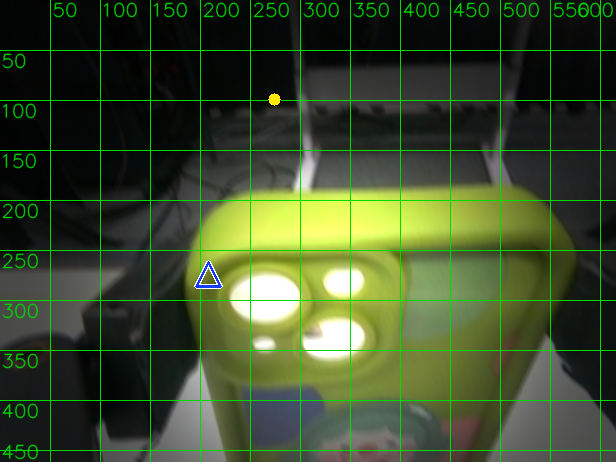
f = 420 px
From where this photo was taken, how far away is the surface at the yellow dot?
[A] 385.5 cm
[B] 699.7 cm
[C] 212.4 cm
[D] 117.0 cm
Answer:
[C]
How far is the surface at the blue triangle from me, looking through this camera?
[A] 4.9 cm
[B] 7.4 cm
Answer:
[B]
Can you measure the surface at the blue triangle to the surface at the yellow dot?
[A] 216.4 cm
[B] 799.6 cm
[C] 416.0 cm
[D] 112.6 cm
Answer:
[A]
